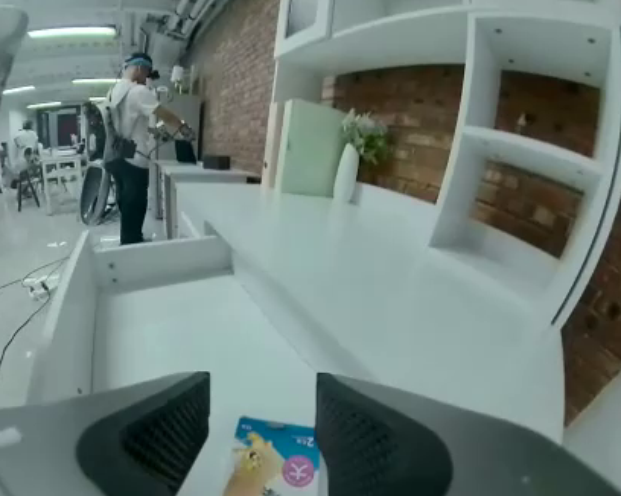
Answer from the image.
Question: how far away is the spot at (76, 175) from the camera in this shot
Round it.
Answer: I'd say 2.46m.

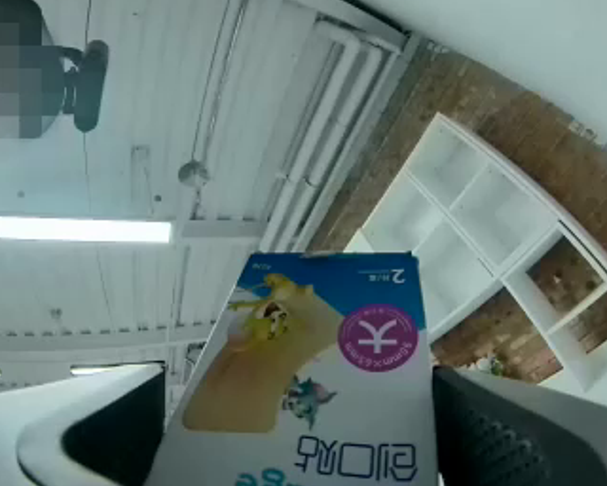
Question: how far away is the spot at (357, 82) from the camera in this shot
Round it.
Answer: I'd say 1.56m.

